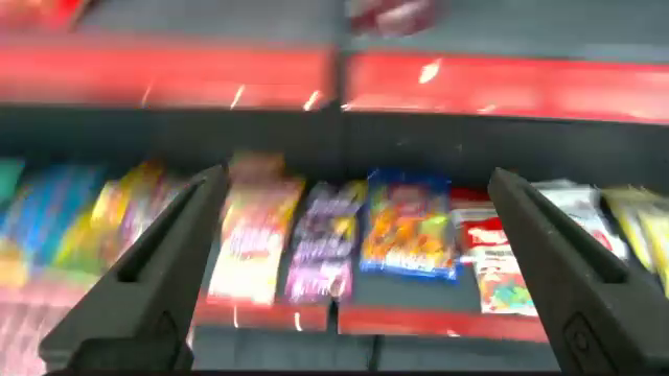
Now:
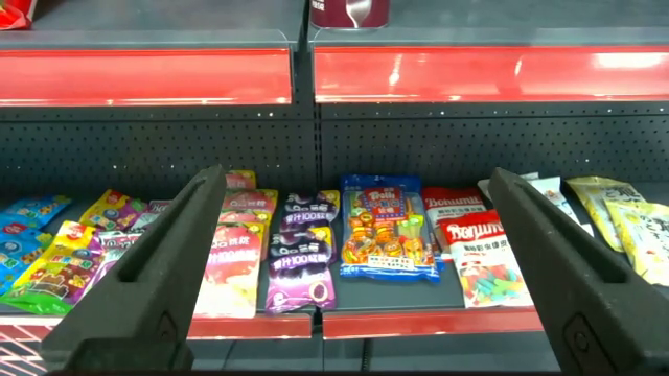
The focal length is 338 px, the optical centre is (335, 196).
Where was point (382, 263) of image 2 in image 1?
[399, 262]
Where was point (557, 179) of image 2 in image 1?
[588, 189]
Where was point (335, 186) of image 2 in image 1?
[362, 177]
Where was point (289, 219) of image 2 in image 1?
[311, 211]
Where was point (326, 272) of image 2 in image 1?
[345, 266]
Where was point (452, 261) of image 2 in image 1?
[471, 265]
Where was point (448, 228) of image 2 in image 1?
[470, 231]
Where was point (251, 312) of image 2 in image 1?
[269, 302]
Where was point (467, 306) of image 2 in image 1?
[483, 311]
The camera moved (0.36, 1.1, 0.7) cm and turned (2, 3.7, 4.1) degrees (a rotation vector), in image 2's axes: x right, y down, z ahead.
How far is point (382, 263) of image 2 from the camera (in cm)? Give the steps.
Match in image 1: (399, 262)
Lens distortion: small
Without the rotation = (399, 262) rotated by (-2, -3.7, -4.1) degrees = (382, 270)
Parallax in y = 270 − 263 = 7 px, too small to triangulate
Depth by eye ≈ 55.7 cm
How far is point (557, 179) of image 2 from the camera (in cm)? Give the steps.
Match in image 1: (588, 189)
Lens distortion: small
Without the rotation = (588, 189) rotated by (-2, -3.7, -4.1) degrees = (555, 184)
Parallax in y = 184 − 179 = 5 px, too small to triangulate
Depth by eye ≈ 66.0 cm
